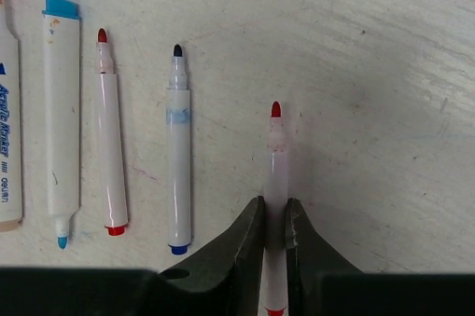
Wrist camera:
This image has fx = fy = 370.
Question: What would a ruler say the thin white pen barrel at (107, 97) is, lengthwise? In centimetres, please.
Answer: About 6.6 centimetres.

